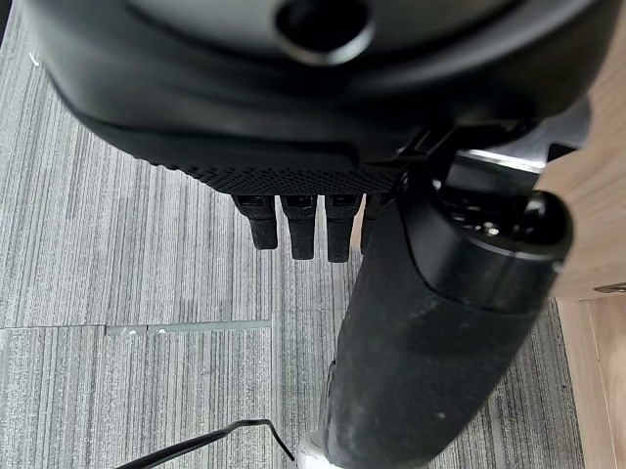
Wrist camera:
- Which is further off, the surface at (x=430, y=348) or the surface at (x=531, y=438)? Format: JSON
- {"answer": "surface at (x=531, y=438)"}
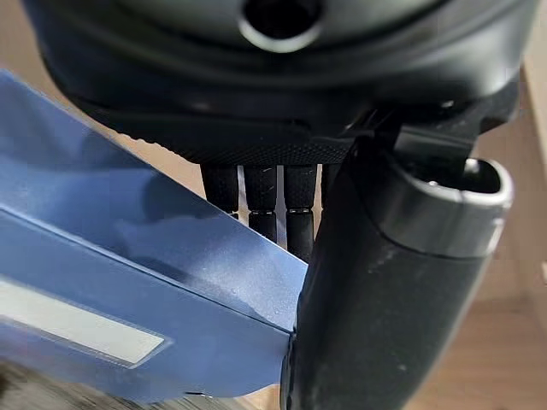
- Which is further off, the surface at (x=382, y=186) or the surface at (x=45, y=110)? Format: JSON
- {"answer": "surface at (x=45, y=110)"}
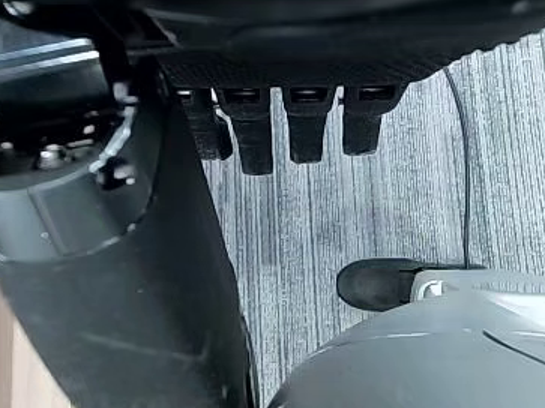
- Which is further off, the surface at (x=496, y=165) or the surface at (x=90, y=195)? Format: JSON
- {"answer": "surface at (x=496, y=165)"}
